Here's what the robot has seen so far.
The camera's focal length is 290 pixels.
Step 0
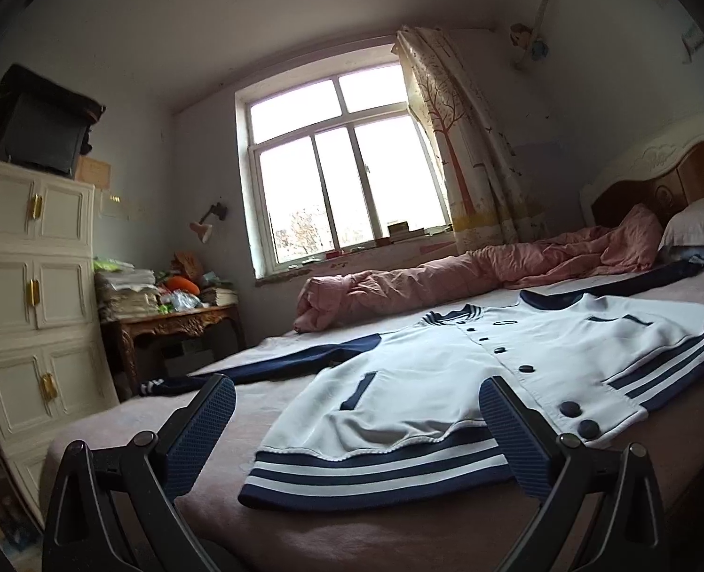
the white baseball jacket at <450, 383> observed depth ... 312 millimetres
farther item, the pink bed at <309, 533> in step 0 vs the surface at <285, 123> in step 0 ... the surface at <285, 123> in step 0
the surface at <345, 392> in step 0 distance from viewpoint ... 358 millimetres
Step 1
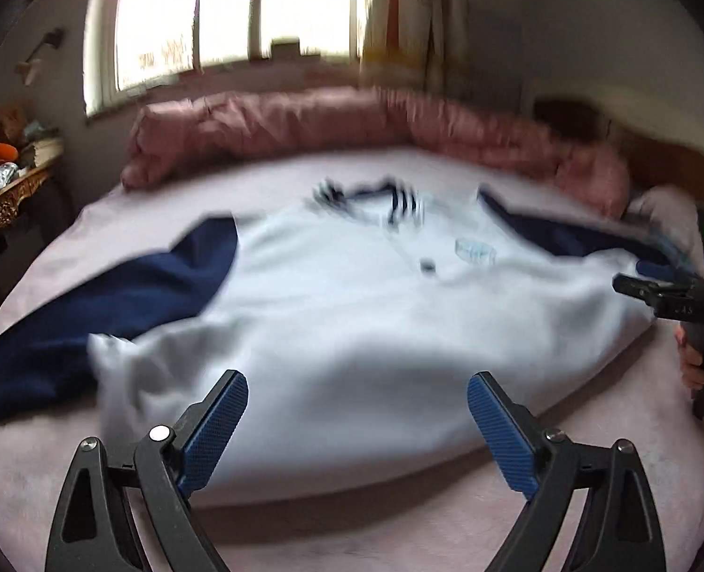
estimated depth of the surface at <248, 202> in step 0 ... 1837 millimetres
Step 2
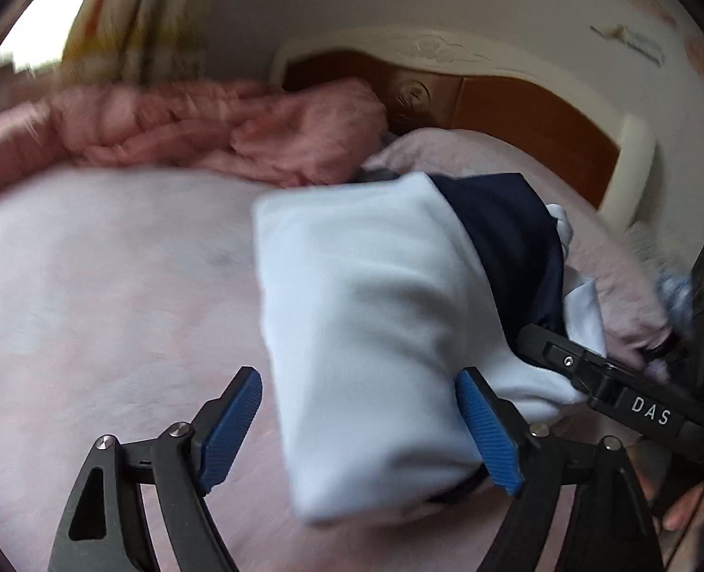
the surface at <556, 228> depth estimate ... 145 millimetres
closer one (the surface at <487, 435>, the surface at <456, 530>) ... the surface at <487, 435>
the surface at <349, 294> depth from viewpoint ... 102 millimetres
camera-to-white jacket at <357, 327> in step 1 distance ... 187 millimetres
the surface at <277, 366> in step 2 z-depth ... 98 millimetres
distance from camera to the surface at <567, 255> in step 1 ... 365 millimetres
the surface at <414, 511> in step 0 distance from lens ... 133 millimetres
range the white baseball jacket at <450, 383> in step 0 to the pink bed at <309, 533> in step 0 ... 237 millimetres
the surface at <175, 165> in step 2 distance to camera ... 452 millimetres
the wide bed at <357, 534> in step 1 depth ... 113 millimetres
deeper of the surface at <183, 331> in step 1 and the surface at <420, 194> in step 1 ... the surface at <420, 194> in step 1
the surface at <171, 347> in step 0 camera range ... 1454 millimetres
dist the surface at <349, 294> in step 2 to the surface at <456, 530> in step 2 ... 130 millimetres
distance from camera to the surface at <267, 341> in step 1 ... 177 millimetres
